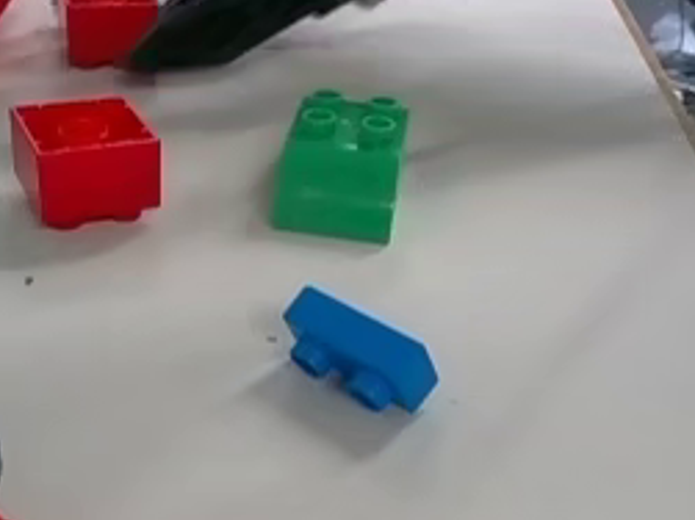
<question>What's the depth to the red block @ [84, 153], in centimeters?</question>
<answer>26.8 cm</answer>
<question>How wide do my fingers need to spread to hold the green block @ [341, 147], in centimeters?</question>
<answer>3.0 cm</answer>
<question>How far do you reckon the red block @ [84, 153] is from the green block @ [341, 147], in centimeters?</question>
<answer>6.5 cm</answer>
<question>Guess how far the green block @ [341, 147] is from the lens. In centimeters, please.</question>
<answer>27.9 cm</answer>
